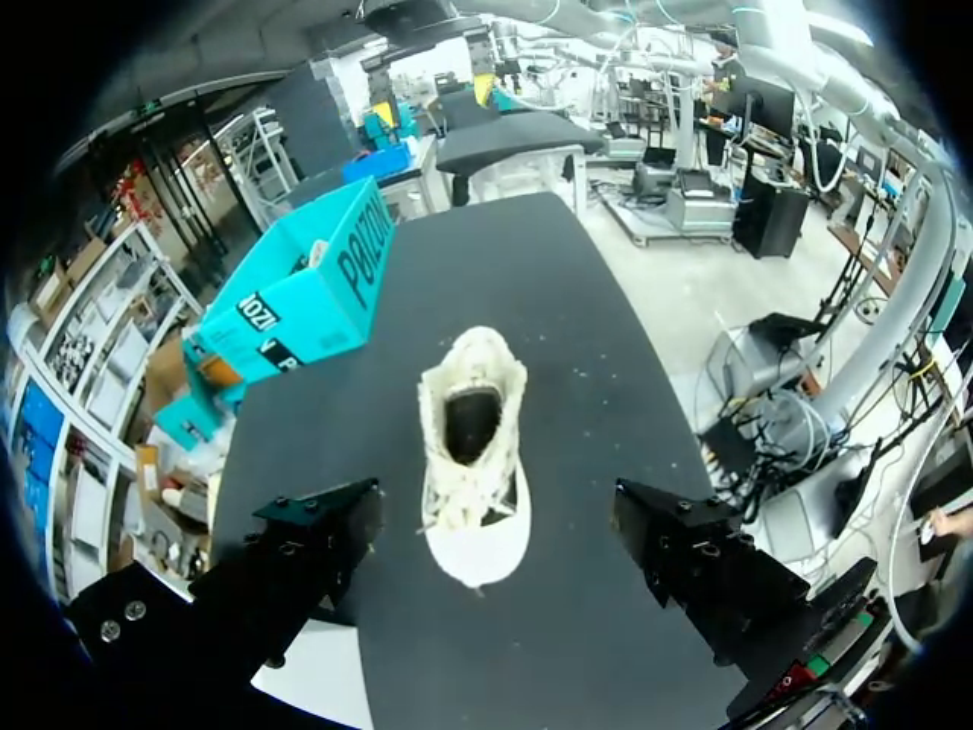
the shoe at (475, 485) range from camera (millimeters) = 234
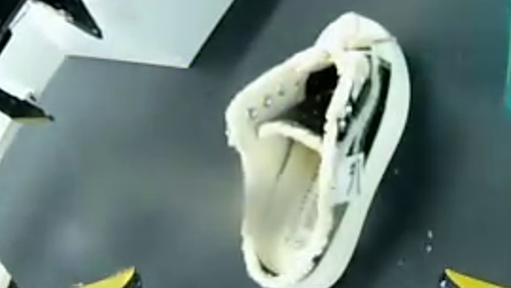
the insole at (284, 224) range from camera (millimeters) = 314
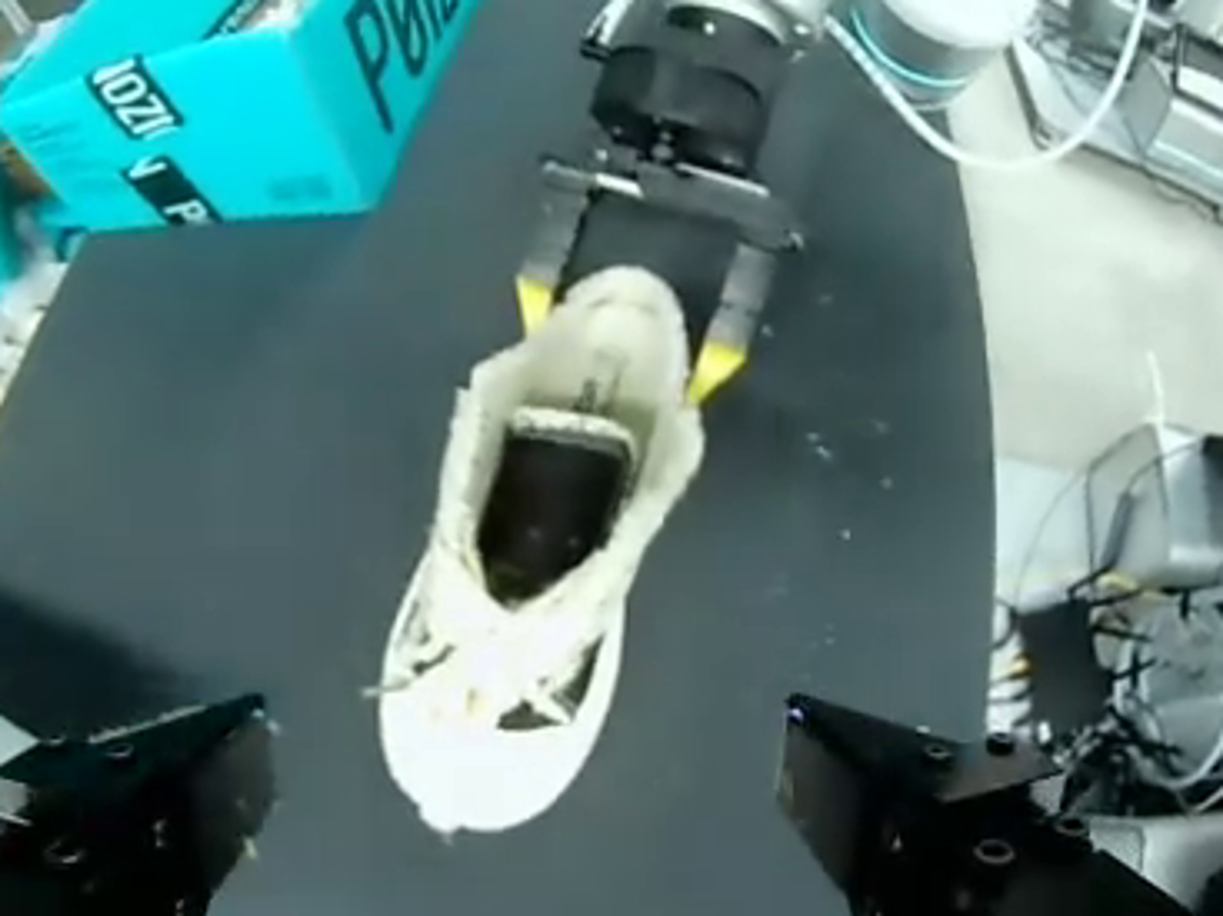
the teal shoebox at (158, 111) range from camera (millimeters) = 363
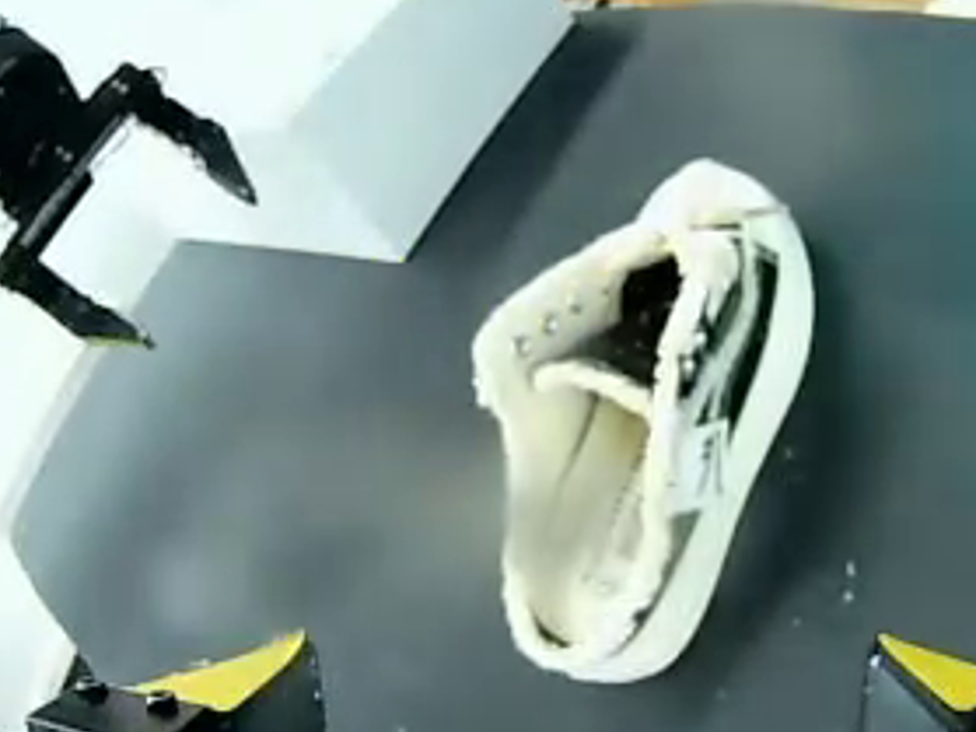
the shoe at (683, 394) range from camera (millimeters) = 274
